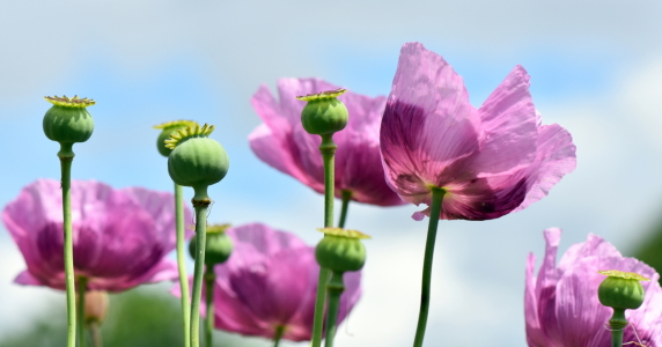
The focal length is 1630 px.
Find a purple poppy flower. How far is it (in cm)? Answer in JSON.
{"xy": [468, 142], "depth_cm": 86.0}
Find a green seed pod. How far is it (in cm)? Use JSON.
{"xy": [196, 160], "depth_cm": 77.3}
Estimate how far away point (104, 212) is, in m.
1.111
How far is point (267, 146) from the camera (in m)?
1.109
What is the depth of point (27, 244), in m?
1.094
